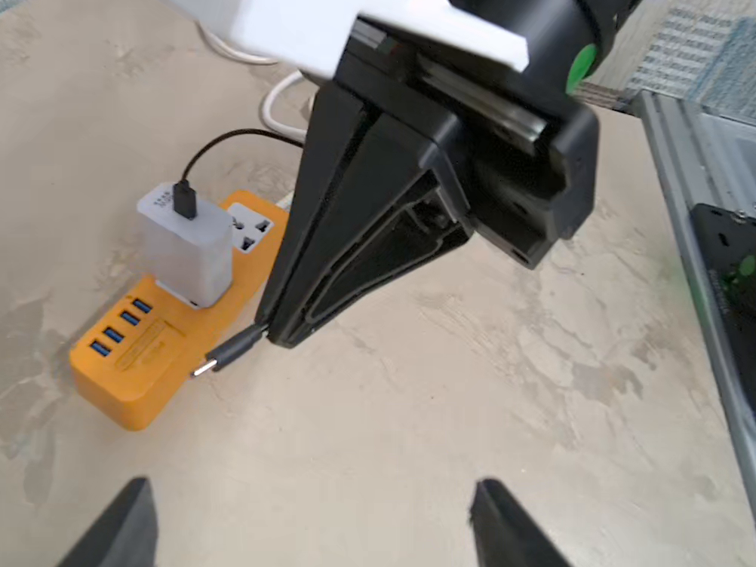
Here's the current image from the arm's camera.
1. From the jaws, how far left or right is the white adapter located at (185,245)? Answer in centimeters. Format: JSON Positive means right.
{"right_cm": -7.1}
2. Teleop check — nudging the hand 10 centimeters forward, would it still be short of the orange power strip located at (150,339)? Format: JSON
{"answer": true}
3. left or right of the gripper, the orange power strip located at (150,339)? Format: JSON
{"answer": "left"}
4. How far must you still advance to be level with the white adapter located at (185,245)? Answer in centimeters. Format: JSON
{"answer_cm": 17.1}
